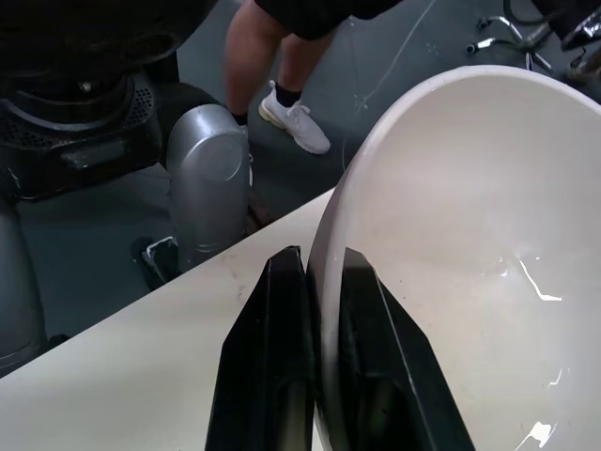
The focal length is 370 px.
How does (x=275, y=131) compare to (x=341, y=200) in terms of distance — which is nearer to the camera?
(x=341, y=200)

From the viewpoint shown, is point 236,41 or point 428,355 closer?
point 428,355

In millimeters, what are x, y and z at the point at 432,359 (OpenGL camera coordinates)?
(23, -22, -61)

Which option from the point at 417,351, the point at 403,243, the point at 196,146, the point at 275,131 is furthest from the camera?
the point at 275,131

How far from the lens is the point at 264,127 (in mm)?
1192

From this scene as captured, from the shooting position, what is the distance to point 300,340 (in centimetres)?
6.0

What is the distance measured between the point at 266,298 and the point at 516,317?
12.0 cm

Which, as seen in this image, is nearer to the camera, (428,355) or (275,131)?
(428,355)

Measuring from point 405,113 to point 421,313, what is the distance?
3.10 inches

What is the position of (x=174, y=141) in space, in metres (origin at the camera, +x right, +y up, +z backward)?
(-0.136, 0.094, -0.415)

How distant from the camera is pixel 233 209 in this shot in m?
0.489

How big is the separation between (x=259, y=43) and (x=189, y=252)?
542 mm

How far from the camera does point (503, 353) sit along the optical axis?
138 mm

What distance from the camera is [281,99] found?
115.0 cm

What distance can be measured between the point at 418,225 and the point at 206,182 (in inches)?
13.55

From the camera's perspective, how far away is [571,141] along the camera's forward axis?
0.372 feet

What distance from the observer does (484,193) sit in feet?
0.426

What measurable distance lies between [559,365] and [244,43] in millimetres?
875

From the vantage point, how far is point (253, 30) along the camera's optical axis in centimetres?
81.8

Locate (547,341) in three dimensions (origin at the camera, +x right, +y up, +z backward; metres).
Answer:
(0.098, -0.045, -0.142)

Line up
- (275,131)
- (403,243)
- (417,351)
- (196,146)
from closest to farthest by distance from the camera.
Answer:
(417,351)
(403,243)
(196,146)
(275,131)

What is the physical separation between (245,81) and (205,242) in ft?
1.823

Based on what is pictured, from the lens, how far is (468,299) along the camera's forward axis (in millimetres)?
139
